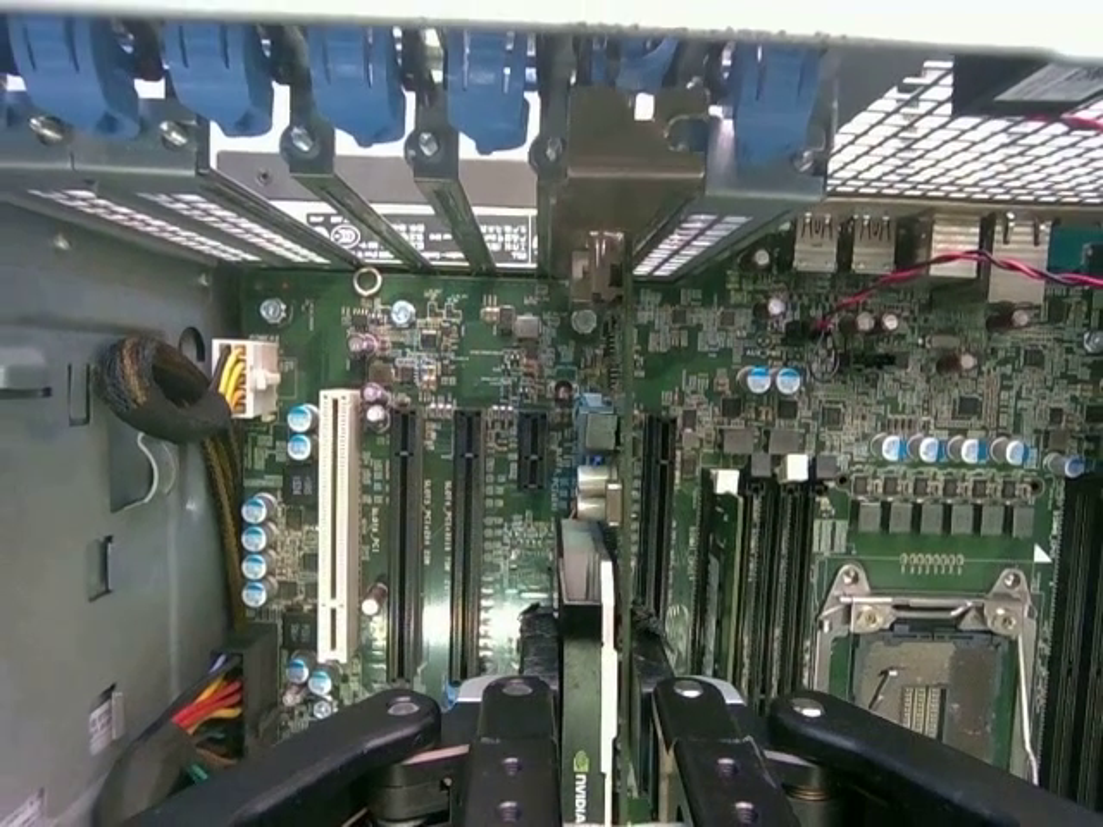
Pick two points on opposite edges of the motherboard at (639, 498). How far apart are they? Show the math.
Real size ≈ 27.7 cm
Opposite edges: (246, 475), (1073, 525)
Apparent size = sqrt((1073 - 246)^2 + (525 - 475)^2) = 829 px
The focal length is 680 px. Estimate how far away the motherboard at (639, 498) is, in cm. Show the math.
Depth = focal length * real size / apparent size = 680 * 27.7 / 829 = 22.7 cm
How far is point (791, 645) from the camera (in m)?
0.227
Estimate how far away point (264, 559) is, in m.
0.216
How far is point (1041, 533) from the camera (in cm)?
22.7
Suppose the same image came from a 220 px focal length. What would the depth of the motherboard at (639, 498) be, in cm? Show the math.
Depth = focal length * real size / apparent size = 220 * 27.7 / 829 = 7.4 cm
